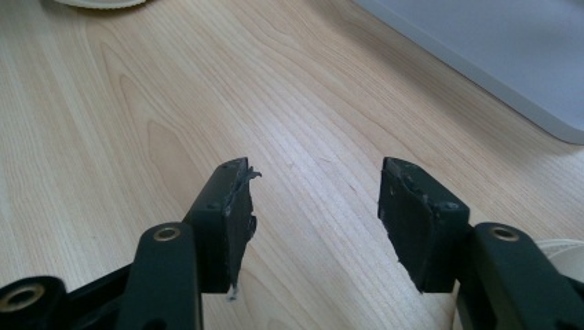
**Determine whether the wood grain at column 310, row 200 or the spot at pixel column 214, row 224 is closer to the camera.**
The spot at pixel column 214, row 224.

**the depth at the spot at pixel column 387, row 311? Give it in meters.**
Approximately 0.151 m.

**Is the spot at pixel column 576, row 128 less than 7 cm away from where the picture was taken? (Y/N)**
N.

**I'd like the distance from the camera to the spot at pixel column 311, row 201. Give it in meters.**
Approximately 0.181 m.

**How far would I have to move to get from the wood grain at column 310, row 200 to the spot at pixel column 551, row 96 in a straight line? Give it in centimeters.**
Approximately 16.8 cm.

